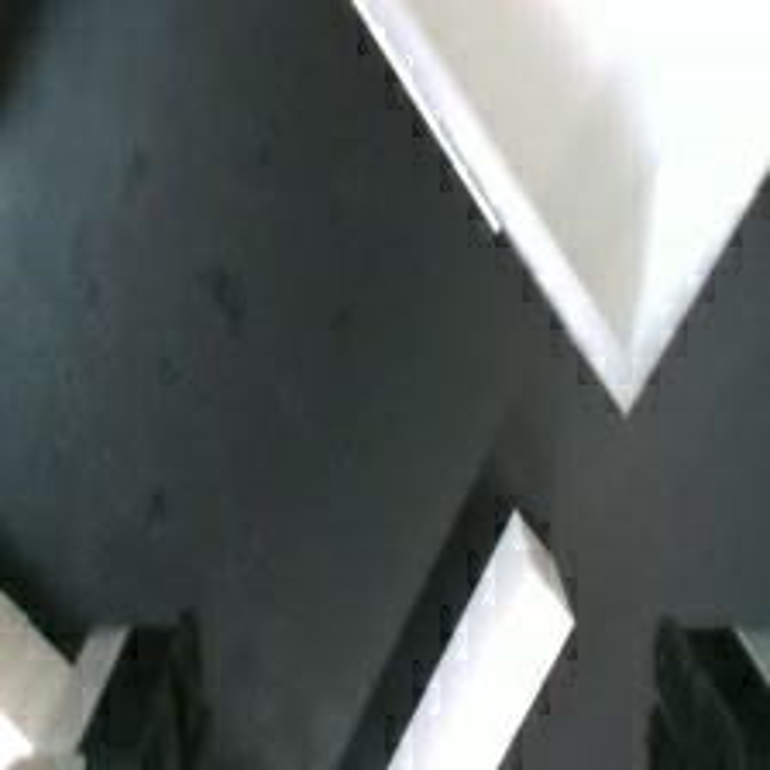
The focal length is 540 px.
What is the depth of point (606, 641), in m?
0.243
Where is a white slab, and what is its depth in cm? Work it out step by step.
Pixel: (517, 620)
Edge pixels: (450, 639), (540, 684)
Apparent size = √((540 - 450)² + (684 - 639)²) = 101 px
Actual size ≈ 4.1 cm
Depth = focal length × actual size / apparent size = 540 × 4.1 / 101 = 21.9 cm
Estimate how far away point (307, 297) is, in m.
0.217
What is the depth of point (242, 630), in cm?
24.1
